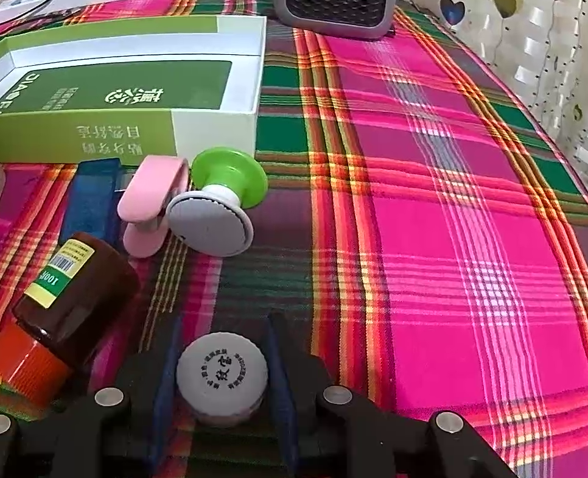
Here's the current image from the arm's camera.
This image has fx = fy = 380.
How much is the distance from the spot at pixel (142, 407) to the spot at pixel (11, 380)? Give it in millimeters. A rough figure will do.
Roughly 53 mm
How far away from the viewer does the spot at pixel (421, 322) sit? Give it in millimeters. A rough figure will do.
Roughly 139 mm
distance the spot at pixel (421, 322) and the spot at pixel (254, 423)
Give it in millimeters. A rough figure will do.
Roughly 74 mm
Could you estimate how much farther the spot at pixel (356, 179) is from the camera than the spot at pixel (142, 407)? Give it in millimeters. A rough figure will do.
Roughly 118 mm
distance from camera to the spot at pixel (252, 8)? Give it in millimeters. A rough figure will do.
Roughly 372 mm
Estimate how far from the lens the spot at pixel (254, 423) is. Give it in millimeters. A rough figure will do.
Roughly 108 mm
